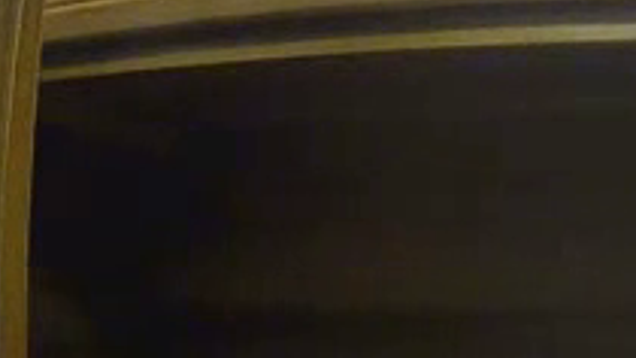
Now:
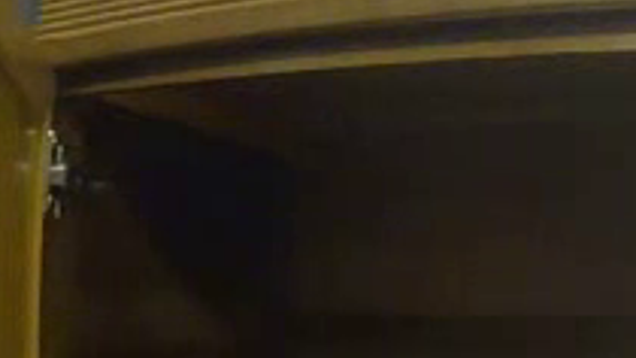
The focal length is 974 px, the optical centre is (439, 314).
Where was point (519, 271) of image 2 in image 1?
[377, 265]
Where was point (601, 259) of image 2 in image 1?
[457, 252]
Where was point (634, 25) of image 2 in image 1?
[456, 24]
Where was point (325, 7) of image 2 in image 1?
[161, 11]
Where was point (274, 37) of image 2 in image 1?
[114, 41]
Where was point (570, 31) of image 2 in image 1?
[394, 31]
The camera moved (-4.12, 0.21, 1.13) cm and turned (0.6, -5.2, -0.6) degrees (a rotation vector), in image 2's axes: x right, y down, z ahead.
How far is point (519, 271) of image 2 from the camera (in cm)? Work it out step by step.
Same point in image 1: (377, 265)
Lens distortion: small
Corrected for the turn = (377, 265) rotated by (-0.6, 5.2, 0.6) degrees = (466, 275)
Disparity in x = 466 - 519 = -53 px
Pixels from centre = 466 - 439 = 27 px
Depth = (focal length × move right - pixels from centre × move ahead) / disparity = (974 × (-4.12) - 27 × 1.13) / (-53) = (-4012.88 - 30.51) / (-53) = -4043.39 / (-53) = 76.3 cm
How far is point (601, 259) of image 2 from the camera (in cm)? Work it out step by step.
Same point in image 1: (457, 252)
Lens distortion: too large to triangulate
Depth by eye ≈ 74.8 cm
